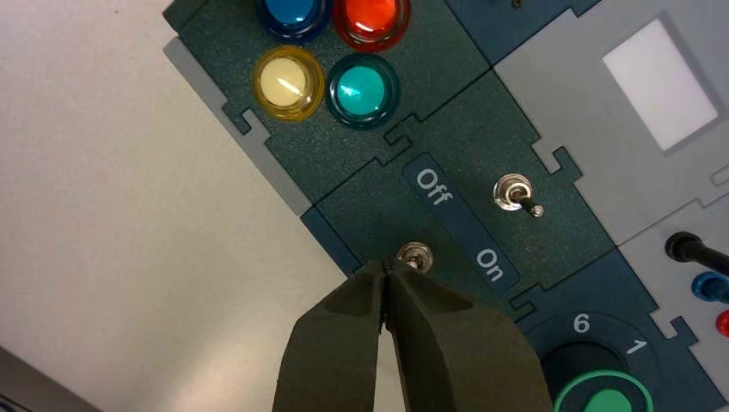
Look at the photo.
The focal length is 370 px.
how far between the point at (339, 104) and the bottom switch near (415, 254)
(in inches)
Straight line: 3.1 inches.
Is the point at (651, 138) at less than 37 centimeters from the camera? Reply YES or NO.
YES.
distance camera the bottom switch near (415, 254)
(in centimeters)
17.5 centimeters, roughly.
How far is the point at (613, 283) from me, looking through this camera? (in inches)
Looks like 6.8 inches.
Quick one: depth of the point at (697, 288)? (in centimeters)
It's 16.6 centimeters away.
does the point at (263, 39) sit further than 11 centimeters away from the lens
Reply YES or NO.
YES.
